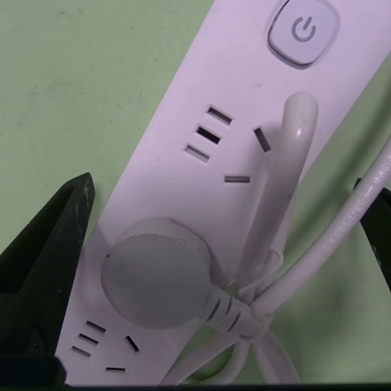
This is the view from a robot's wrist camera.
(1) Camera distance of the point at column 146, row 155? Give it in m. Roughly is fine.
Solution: 0.11 meters.
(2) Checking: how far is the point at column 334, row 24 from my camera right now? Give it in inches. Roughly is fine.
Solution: 4 inches.
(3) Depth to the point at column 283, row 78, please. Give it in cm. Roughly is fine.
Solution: 10 centimeters.
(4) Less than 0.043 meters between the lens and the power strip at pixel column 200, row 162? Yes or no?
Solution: No.
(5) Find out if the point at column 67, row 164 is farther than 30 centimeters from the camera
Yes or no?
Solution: No.
